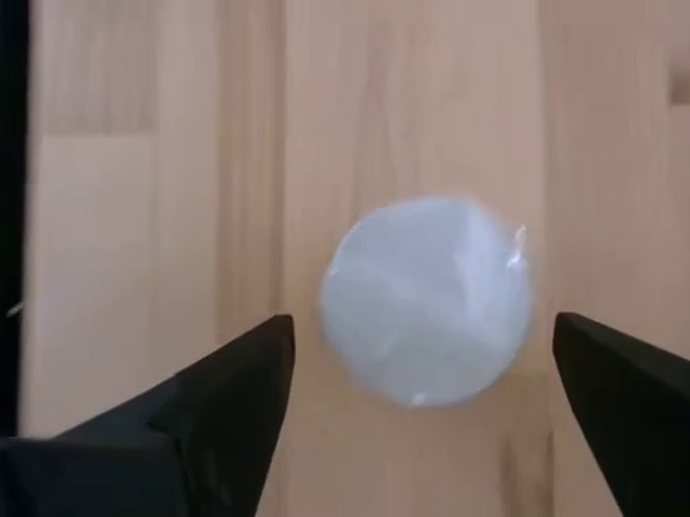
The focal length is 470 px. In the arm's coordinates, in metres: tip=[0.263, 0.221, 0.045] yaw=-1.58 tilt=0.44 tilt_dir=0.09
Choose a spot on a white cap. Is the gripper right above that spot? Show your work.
White cap: at (429, 300)
Spot straight below the gripper: (430, 334)
Error right in the picture ≈ -0.001 m
Error up in the picture ≈ 0.008 m
Picture right, in the arm's axes = (cos(yaw), sin(yaw)) = (cos(-1.58), sin(-1.58)) = (-0.009, -1.000)
Picture up, in the arm's axes = (-sin(yaw), cos(yaw)) = (1.000, -0.009)
Move = error right × picture right + error up × picture up = -0.001 × (-0.009, -1.000) + 0.008 × (1.000, -0.009) = (0.008, 0.001) m
Goal = tip + move = (0.263, 0.221) + (0.008, 0.001) = (0.271, 0.222) m
Distance to move = √(0.008² + 0.001²) = 0.008 m
Lined up (within 0.02 m)? 0.008 < 0.02, so yes
